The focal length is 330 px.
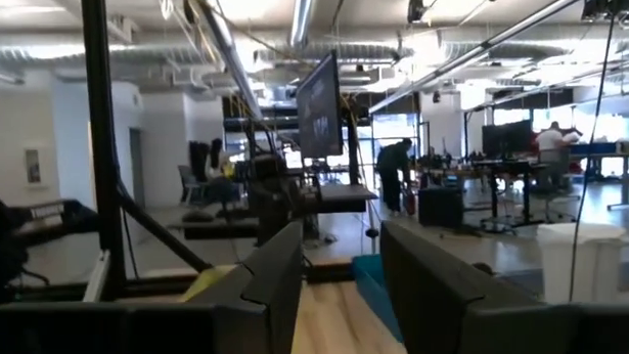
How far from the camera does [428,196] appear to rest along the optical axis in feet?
14.143

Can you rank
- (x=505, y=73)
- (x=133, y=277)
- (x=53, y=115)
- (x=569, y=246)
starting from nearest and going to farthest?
1. (x=133, y=277)
2. (x=569, y=246)
3. (x=53, y=115)
4. (x=505, y=73)

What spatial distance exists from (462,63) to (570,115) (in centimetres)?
184.9

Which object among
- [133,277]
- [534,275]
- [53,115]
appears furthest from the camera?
[53,115]

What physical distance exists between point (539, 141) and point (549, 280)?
8.580 feet

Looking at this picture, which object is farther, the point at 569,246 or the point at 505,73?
the point at 505,73

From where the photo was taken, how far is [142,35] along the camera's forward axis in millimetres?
3733

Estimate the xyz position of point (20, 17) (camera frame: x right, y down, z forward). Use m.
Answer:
(-2.980, -1.616, 3.338)

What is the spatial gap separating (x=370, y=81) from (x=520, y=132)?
82.86 inches

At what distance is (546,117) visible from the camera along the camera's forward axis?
16.068 ft

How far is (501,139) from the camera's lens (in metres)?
4.152

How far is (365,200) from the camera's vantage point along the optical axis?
47.87 inches

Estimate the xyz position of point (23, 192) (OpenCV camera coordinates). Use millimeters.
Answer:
(-3419, 186, 3846)

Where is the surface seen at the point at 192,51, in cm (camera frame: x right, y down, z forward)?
(-143.5, -147.8, 389.2)

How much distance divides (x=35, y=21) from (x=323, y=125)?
389.7cm

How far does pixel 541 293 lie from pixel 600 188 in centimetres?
294.9

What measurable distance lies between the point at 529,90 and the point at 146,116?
5.604m

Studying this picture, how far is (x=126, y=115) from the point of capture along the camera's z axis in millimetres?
4596

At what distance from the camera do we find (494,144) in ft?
13.808

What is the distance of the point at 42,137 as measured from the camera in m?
3.931

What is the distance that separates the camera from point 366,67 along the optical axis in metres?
4.860

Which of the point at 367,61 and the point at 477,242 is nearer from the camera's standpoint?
the point at 477,242

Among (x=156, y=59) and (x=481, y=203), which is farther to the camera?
(x=481, y=203)
